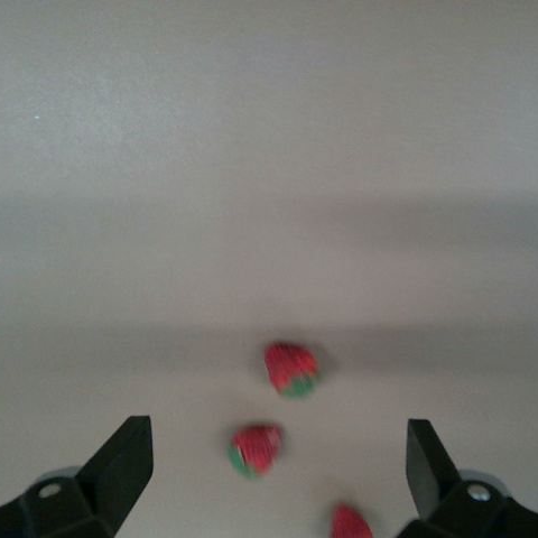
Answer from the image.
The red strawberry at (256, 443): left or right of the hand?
Left.
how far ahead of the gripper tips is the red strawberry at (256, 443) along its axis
12.0 cm.
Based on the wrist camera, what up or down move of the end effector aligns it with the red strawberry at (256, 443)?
Down 7.1 cm.
